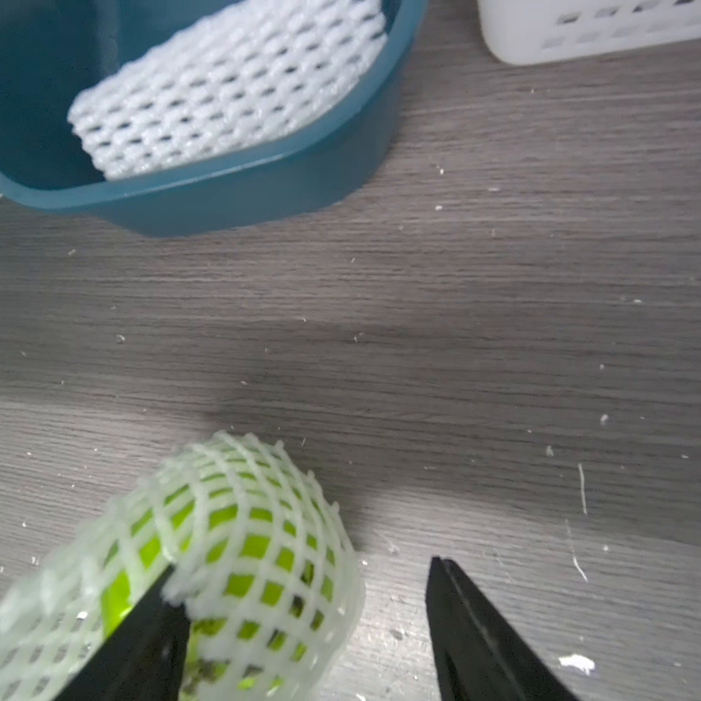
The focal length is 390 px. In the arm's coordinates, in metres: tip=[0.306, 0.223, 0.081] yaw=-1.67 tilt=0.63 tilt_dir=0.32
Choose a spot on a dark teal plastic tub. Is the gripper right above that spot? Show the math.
Dark teal plastic tub: pixel (40, 49)
Going straight down, the gripper lands at: (366, 506)
Gap right in the image ≈ -0.126 m
Gap up in the image ≈ 0.174 m
Image right, in the arm's axes = (cos(yaw), sin(yaw)) = (cos(-1.67), sin(-1.67)) = (-0.099, -0.995)
Image up, in the arm's axes = (-sin(yaw), cos(yaw)) = (0.995, -0.099)
Move = gap right × image right + gap up × image up = -0.126 × (-0.099, -0.995) + 0.174 × (0.995, -0.099) = (0.186, 0.108) m
New position = tip + move = (0.306, 0.223) + (0.186, 0.108) = (0.492, 0.331) m
Distance to move = √(0.186² + 0.108²) = 0.215 m
Lined up (within 0.02 m)? 0.215 ≥ 0.02, so no
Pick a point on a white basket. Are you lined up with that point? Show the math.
White basket: pixel (531, 30)
Going straight down, the gripper lands at: (366, 506)
Gap right in the image ≈ 0.060 m
Gap up in the image ≈ 0.152 m
Image right, in the arm's axes = (cos(yaw), sin(yaw)) = (cos(-1.67), sin(-1.67)) = (-0.099, -0.995)
Image up, in the arm's axes = (-sin(yaw), cos(yaw)) = (0.995, -0.099)
Move = gap right × image right + gap up × image up = 0.060 × (-0.099, -0.995) + 0.152 × (0.995, -0.099) = (0.145, -0.075) m
New position = tip + move = (0.306, 0.223) + (0.145, -0.075) = (0.451, 0.148) m
Distance to move = √(0.145² + (-0.075)²) = 0.163 m
Lined up (within 0.02 m)? 0.163 ≥ 0.02, so no
